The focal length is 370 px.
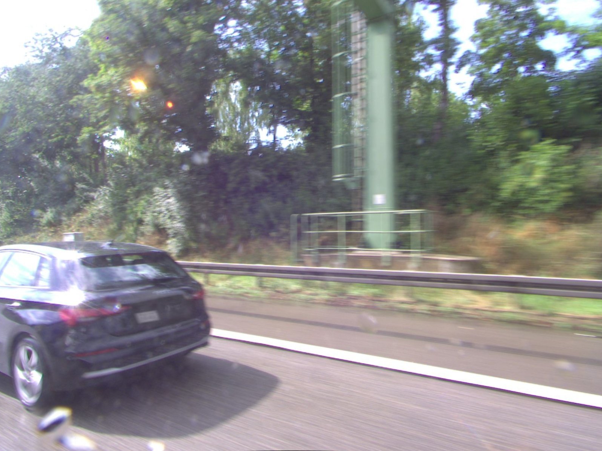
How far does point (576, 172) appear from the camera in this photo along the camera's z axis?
10.7m

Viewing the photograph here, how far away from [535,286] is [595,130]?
313 inches

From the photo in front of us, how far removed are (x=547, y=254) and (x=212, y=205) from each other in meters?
11.8

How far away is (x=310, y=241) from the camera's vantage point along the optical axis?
13082 millimetres

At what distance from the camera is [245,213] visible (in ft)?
51.0

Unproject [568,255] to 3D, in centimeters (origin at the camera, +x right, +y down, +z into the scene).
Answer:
(653, 69, 921)

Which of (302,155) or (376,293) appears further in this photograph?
(302,155)

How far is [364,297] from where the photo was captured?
8234mm

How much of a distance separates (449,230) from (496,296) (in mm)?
3345

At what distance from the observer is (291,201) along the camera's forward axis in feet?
48.3

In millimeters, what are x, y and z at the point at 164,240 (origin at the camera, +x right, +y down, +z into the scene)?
(-6510, 691, 17379)

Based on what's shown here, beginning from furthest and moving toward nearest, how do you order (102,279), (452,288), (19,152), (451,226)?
(19,152) > (451,226) > (452,288) > (102,279)

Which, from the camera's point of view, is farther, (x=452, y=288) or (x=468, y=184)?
(x=468, y=184)

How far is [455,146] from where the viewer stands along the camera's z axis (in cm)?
1362

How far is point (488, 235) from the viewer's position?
10.4m

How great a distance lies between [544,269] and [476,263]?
1.76 meters

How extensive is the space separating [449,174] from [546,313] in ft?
20.0

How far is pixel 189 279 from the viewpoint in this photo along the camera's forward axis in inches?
154

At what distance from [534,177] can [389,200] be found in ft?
12.7

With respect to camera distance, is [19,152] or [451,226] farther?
[19,152]

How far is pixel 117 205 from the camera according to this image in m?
21.7

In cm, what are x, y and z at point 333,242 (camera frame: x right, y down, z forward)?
(112, 58, 1271)

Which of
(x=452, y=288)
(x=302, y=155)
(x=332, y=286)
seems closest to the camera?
(x=452, y=288)
